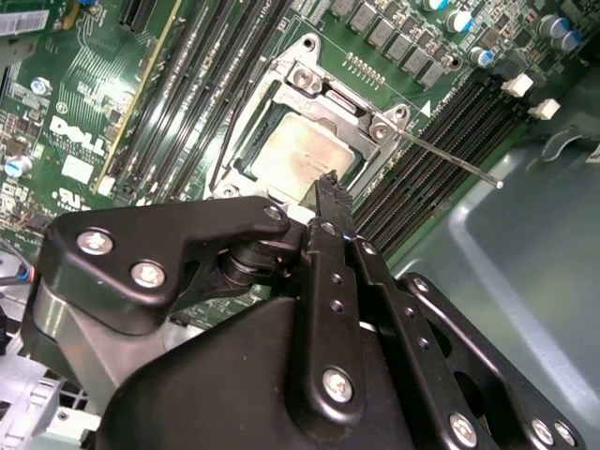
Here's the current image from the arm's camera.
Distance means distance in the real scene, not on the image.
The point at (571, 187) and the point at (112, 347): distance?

7.3 inches

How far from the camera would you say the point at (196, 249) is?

3.6 inches

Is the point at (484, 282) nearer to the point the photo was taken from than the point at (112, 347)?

Nope

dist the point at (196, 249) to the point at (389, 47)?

5.0 inches

